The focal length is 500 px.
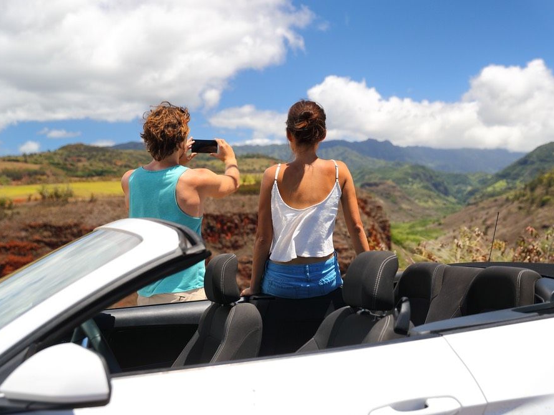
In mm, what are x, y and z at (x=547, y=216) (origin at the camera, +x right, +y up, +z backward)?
(11135, -385, -20276)

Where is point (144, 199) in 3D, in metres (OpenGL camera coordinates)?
(-0.75, 0.05, -2.85)

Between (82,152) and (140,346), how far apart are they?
1701 inches

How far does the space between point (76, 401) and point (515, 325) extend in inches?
59.1

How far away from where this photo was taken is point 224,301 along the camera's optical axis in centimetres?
240

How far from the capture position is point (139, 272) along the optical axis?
61.5 inches

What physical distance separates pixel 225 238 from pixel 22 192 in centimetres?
715

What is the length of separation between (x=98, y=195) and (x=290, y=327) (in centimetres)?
1006

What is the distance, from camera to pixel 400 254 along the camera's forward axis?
907cm

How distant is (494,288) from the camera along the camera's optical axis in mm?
2376

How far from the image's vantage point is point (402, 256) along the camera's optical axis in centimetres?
884

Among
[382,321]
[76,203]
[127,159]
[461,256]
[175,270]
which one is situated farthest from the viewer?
[127,159]

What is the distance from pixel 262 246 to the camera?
2.95 metres

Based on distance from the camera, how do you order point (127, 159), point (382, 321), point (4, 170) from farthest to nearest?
point (127, 159)
point (4, 170)
point (382, 321)

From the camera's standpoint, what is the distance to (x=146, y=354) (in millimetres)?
2863

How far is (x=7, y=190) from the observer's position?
47.7 feet

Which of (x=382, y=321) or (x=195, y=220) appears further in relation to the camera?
(x=195, y=220)

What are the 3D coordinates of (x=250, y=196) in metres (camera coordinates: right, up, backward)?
(-0.53, 0.22, -10.14)

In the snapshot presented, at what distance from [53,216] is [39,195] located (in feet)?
9.63

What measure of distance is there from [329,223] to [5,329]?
1.79 m

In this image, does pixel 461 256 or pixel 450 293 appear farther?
pixel 461 256

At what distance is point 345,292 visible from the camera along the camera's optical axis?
2.20 meters

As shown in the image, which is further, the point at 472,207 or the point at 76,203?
the point at 472,207
